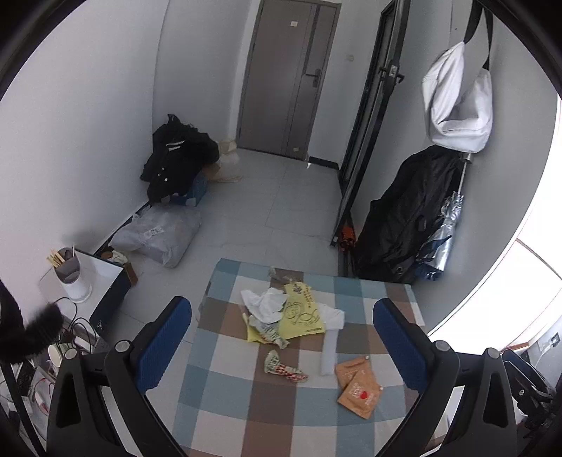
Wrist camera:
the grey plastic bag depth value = 868mm
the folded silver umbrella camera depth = 396mm
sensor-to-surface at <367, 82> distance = 1507mm
